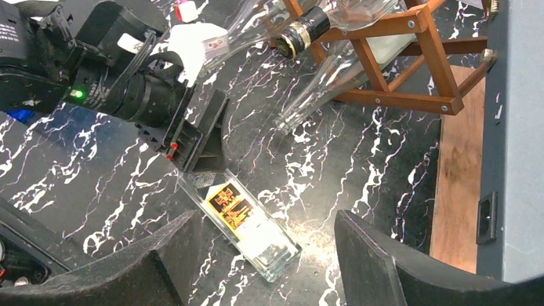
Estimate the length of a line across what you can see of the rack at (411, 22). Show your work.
Physical size ≈ 12.3 cm
Edge pixels: (388, 15), (435, 112)
Apparent size = √((435 - 388)² + (112 - 15)²) = 108 px
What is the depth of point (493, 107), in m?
0.243
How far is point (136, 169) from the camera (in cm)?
54.9
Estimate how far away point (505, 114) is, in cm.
22.0
